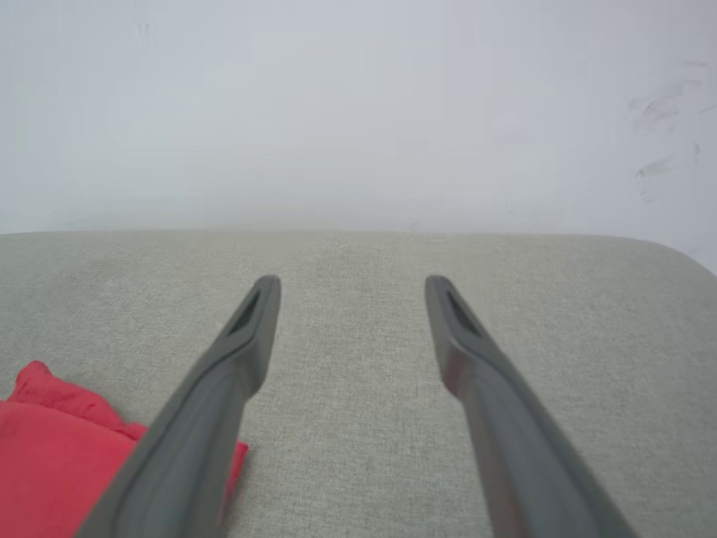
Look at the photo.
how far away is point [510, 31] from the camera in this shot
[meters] 0.459 meters
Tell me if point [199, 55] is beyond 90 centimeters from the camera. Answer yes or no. no
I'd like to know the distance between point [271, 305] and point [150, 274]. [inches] 14.8 inches
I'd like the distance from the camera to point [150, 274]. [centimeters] 40.4 centimeters
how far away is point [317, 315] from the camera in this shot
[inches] 13.0 inches
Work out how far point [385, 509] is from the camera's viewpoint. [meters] 0.206 meters
